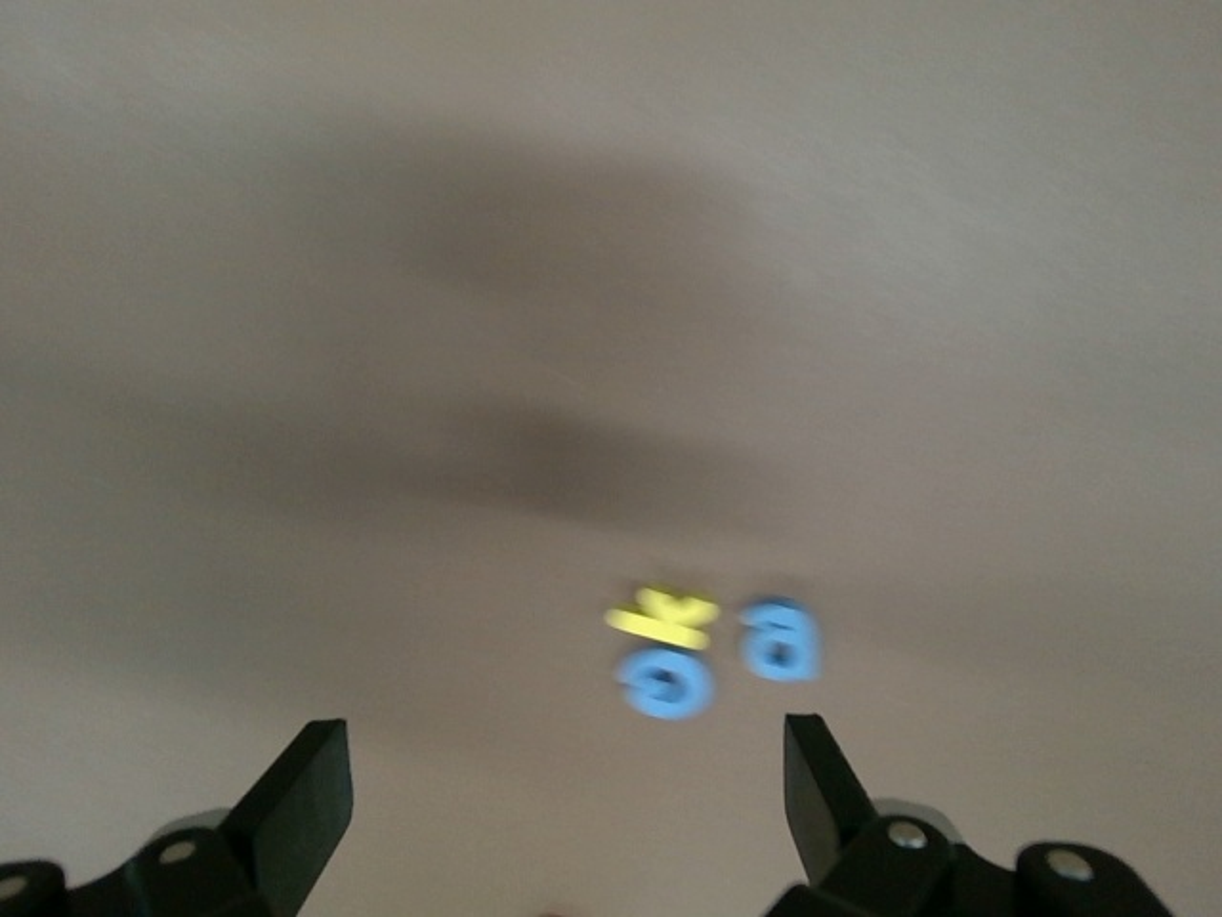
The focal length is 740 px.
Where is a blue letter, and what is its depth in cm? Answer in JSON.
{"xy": [669, 682], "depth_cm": 29.8}
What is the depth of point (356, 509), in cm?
29.2
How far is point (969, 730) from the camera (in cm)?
29.6
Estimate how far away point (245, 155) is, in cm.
25.3
